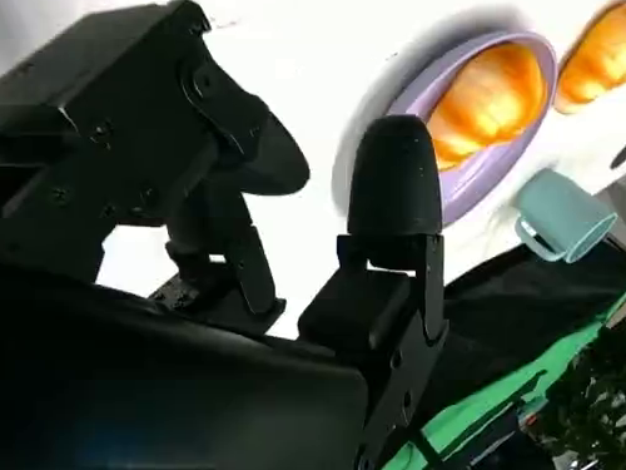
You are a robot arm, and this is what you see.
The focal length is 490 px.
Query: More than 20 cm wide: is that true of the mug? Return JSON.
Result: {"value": false}
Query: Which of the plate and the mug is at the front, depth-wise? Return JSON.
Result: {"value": "plate"}
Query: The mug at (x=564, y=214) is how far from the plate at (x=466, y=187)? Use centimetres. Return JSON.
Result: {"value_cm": 16.1}
